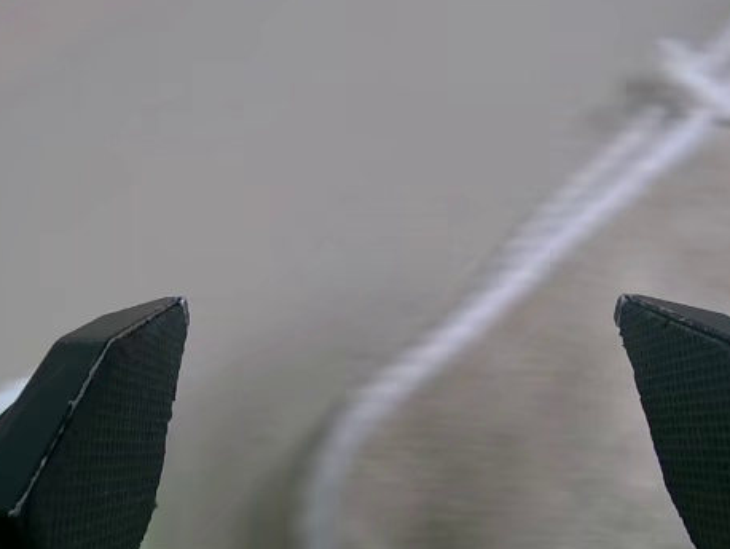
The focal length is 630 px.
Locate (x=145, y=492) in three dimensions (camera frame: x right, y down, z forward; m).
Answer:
(-0.030, 0.029, 0.084)

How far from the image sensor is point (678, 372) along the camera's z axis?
3.47 inches

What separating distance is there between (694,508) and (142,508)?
0.241 ft

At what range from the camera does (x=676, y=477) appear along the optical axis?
0.294 ft

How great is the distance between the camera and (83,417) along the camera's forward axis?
66mm

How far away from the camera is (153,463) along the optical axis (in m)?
0.088

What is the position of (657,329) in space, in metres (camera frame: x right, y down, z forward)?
(0.043, 0.008, 0.094)

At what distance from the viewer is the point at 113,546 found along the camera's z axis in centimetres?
7.2

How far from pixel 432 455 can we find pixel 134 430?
0.108m

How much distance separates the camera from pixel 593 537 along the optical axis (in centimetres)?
14.6

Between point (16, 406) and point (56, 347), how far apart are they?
0.011 metres

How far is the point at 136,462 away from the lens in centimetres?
8.0

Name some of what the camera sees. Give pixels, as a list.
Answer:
- towel [521, 244]

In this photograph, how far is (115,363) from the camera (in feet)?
0.246
